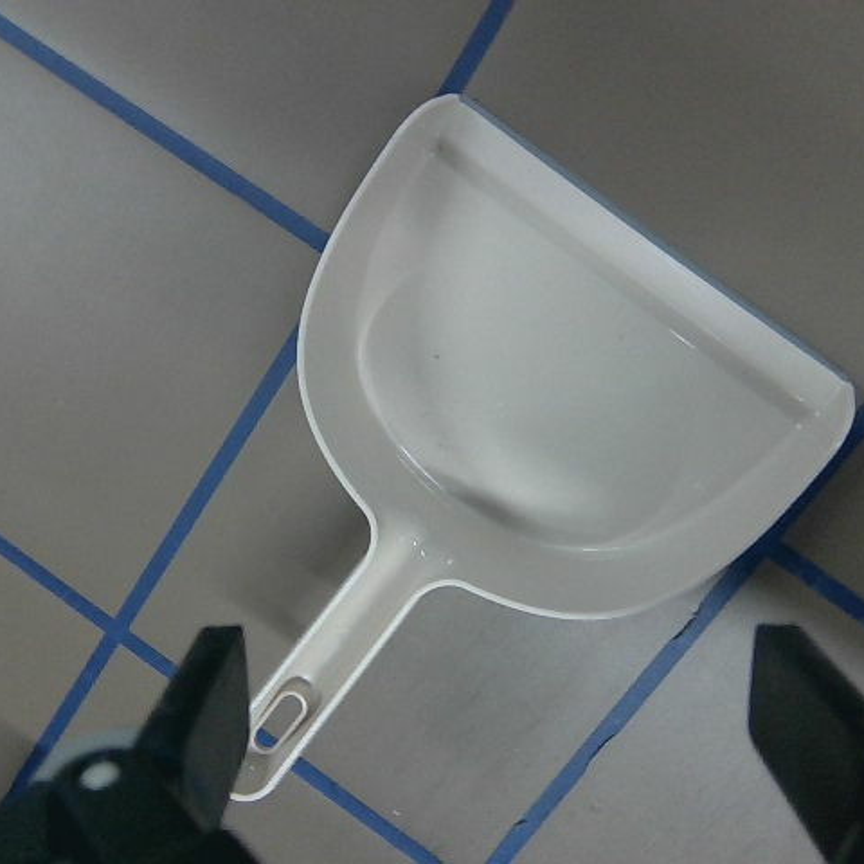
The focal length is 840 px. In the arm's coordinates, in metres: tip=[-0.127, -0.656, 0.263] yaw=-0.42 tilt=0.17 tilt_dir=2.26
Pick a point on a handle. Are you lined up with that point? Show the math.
Handle: at (398, 567)
Spot straight below the gripper: (552, 444)
Error right in the image ≈ -0.062 m
Error up in the image ≈ -0.045 m
Image right, in the arm's axes = (cos(yaw), sin(yaw)) = (cos(-0.42), sin(-0.42)) = (0.913, -0.408)
Image up, in the arm's axes = (-sin(yaw), cos(yaw)) = (0.408, 0.913)
Move = error right × image right + error up × image up = -0.062 × (0.913, -0.408) + (-0.045) × (0.408, 0.913) = (-0.075, -0.016) m
Goal = tip + move = (-0.127, -0.656) + (-0.075, -0.016) = (-0.202, -0.672) m
Length of the move = √((-0.075)² + (-0.016)²) = 0.077 m
Lined up (within 0.02 m)? 0.077 ≥ 0.02, so no
